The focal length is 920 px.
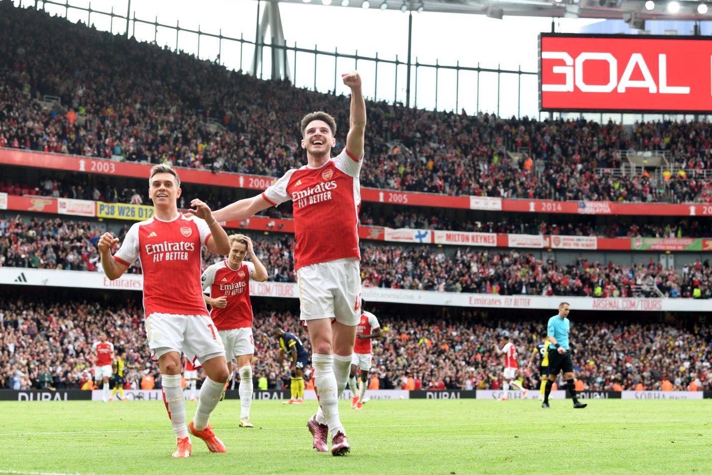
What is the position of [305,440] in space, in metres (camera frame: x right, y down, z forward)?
(-0.56, 2.27, 10.30)

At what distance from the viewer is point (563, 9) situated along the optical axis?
52.3 metres

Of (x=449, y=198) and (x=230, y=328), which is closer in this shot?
(x=230, y=328)

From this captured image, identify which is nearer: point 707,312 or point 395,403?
point 395,403

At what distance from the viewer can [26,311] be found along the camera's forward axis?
3901cm

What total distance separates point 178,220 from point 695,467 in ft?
16.3

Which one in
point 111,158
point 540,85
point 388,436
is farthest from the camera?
point 540,85

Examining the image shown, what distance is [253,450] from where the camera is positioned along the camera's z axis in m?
8.90

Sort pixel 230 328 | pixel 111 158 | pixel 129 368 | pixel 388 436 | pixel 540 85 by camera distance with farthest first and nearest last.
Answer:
pixel 540 85 > pixel 111 158 > pixel 129 368 > pixel 230 328 > pixel 388 436

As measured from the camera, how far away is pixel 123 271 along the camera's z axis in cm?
865

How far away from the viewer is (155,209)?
28.4 ft

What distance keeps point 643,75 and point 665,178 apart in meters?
8.84

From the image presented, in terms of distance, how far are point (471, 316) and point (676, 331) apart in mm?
12389

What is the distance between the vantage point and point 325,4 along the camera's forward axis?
163 feet

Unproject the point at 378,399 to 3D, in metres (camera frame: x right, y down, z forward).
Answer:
(0.85, 6.03, 34.18)

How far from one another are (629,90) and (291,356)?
3586 centimetres

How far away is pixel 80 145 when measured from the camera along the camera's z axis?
1724 inches

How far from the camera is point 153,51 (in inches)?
2072

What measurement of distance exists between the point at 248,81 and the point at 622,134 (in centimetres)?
2568

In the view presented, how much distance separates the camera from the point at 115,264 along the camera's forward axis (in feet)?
27.4

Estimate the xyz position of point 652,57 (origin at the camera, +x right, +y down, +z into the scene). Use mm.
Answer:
(17174, -10400, 53077)

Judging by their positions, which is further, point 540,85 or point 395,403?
point 540,85

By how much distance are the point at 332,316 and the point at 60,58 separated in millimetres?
42896
